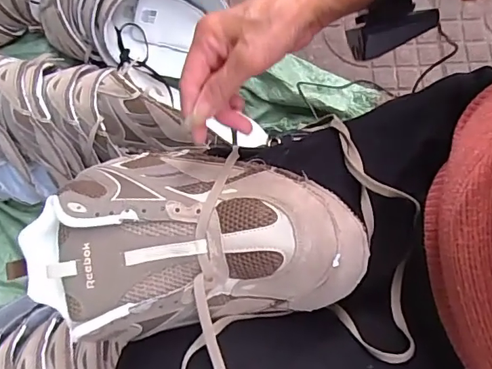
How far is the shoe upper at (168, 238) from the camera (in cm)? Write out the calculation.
Opposite edges: (28, 281), (365, 226)
Physical size ≈ 27.2 cm
Apparent size = √((365 - 28)² + (281 - 226)²) = 341 px
Focal length ≈ 460 px
Depth = focal length × physical size / apparent size = 460 × 27.2 / 341 = 36.7 cm
